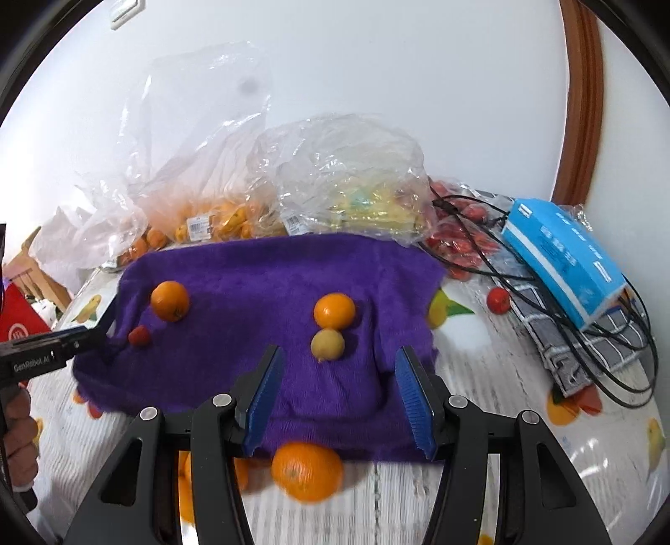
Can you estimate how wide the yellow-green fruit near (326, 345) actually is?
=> ~2.5 centimeters
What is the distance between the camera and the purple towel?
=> ~26.3 centimeters
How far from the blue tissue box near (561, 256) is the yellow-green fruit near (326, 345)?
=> ~23.9 centimeters
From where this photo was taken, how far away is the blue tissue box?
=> ~18.4 centimeters
